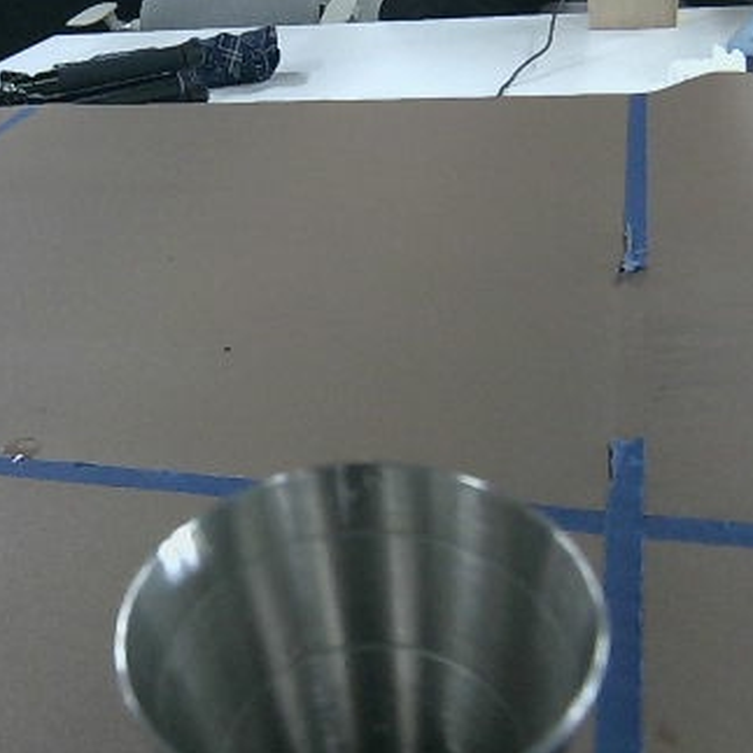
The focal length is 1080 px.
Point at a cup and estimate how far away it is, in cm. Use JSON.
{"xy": [364, 646], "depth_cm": 13.3}
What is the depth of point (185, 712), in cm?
12.0
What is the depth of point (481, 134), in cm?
60.7
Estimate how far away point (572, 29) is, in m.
1.222
